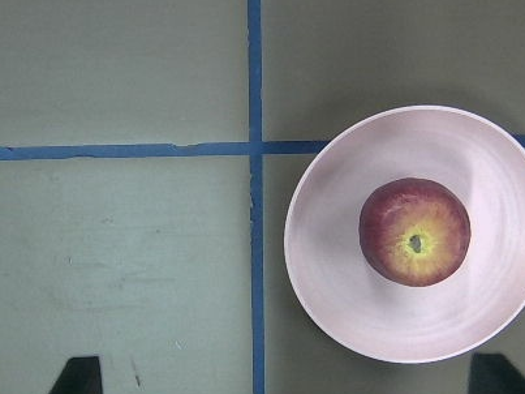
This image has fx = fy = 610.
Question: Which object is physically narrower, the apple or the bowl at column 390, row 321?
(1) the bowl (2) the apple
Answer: (2) the apple

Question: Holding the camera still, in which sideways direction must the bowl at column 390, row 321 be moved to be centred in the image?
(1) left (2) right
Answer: (1) left

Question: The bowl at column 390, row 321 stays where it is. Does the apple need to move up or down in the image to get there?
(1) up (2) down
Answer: (2) down

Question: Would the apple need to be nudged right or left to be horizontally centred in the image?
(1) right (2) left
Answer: (2) left

